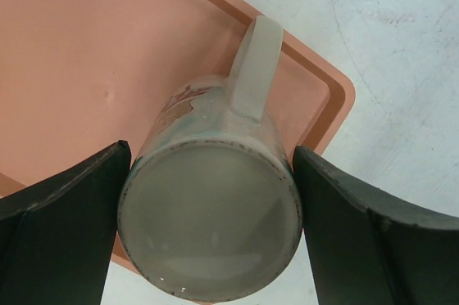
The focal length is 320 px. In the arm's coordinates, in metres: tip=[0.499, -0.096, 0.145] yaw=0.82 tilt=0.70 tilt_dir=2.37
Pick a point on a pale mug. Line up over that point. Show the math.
Pale mug: at (209, 216)
Going straight down, the gripper lands at: (210, 152)
Error right in the picture ≈ 0.002 m
Error up in the picture ≈ -0.012 m
Picture right, in the arm's axes = (cos(yaw), sin(yaw)) = (cos(0.82), sin(0.82)) = (0.682, 0.731)
Picture up, in the arm's axes = (-sin(yaw), cos(yaw)) = (-0.731, 0.682)
Move = error right × picture right + error up × picture up = 0.002 × (0.682, 0.731) + (-0.012) × (-0.731, 0.682) = (0.010, -0.007) m
New position = tip + move = (0.499, -0.096) + (0.010, -0.007) = (0.509, -0.103) m
Length of the move = √(0.010² + (-0.007)²) = 0.012 m
Lined up before the move (within 0.02 m)? 0.012 < 0.02, so yes
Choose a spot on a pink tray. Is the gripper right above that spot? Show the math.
Pink tray: at (87, 21)
Going straight down, the gripper lands at: (210, 152)
Error right in the picture ≈ -0.097 m
Error up in the picture ≈ 0.070 m
Picture right, in the arm's axes = (cos(yaw), sin(yaw)) = (cos(0.82), sin(0.82)) = (0.682, 0.731)
Picture up, in the arm's axes = (-sin(yaw), cos(yaw)) = (-0.731, 0.682)
Move = error right × picture right + error up × picture up = -0.097 × (0.682, 0.731) + 0.070 × (-0.731, 0.682) = (-0.117, -0.023) m
New position = tip + move = (0.499, -0.096) + (-0.117, -0.023) = (0.382, -0.119) m
Length of the move = √((-0.117)² + (-0.023)²) = 0.119 m
Lined up (within 0.02 m)? 0.119 ≥ 0.02, so no
